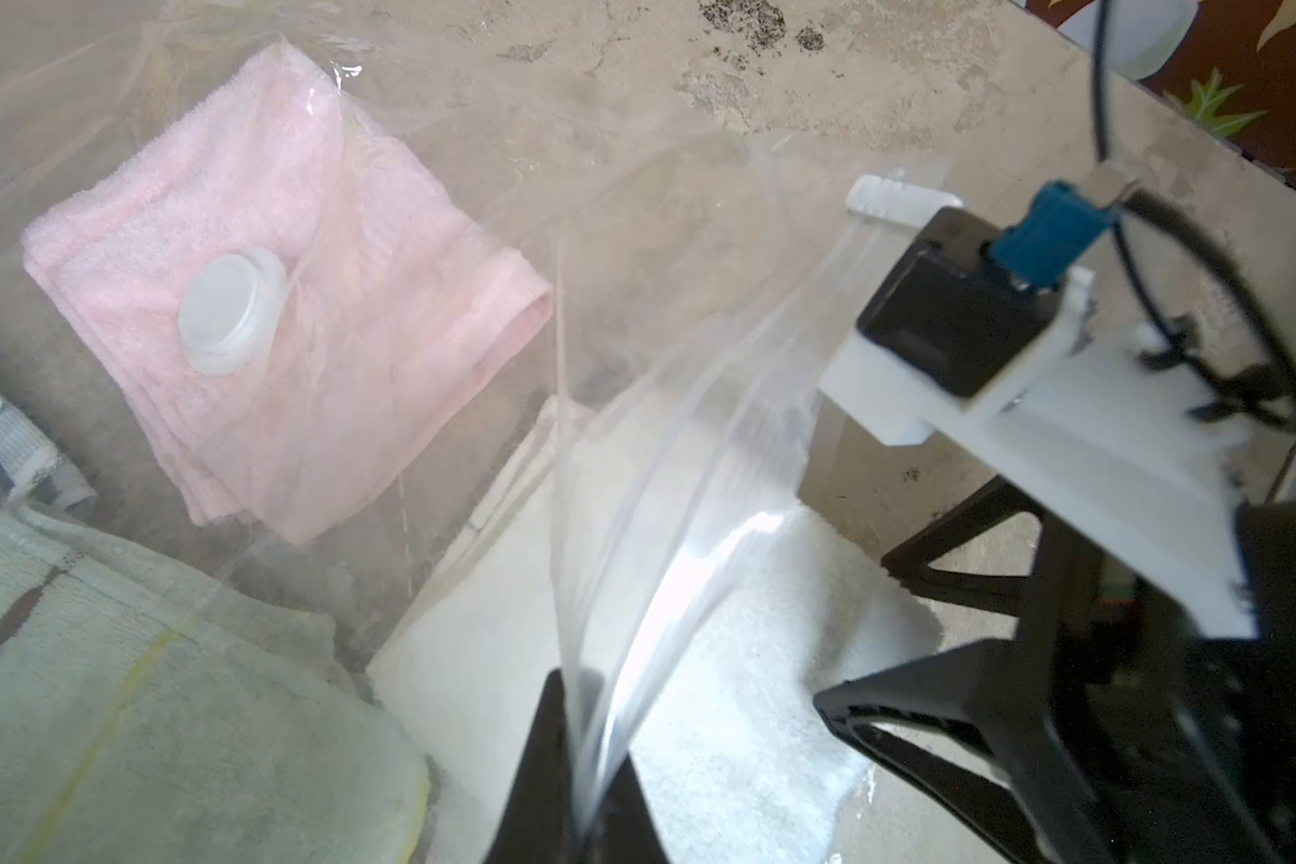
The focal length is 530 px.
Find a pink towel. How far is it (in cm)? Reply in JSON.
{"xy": [467, 299], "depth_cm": 24.8}
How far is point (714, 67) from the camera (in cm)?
33.0
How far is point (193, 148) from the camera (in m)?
0.25
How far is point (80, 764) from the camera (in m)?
0.19
